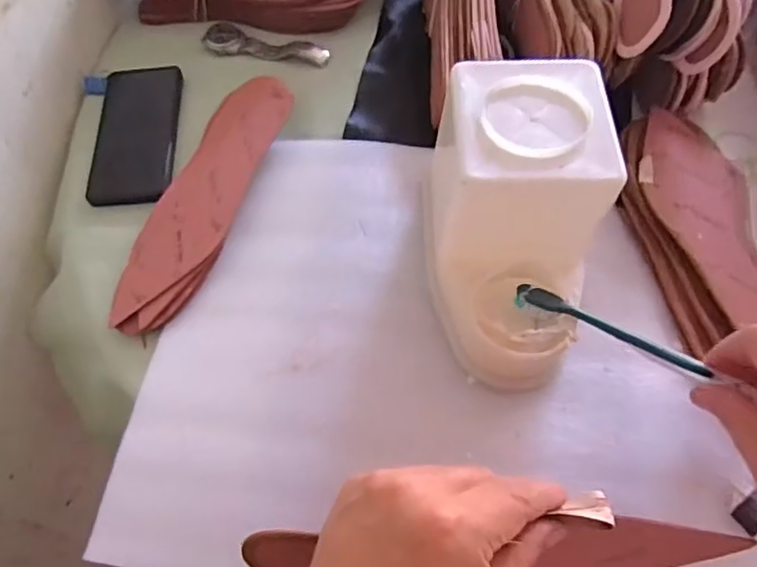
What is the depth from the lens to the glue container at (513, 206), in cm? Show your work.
Opposite edges: (532, 61), (513, 392)
Actual size across the line of sight ~ 22.9 cm
Size in the image = sqrt((532 - 513)**2 + (392 - 61)**2) = 332 px
Focal length ~ 570 px
Distance = focal length * actual size / size in the image = 570 * 22.9 / 332 = 39.3 cm
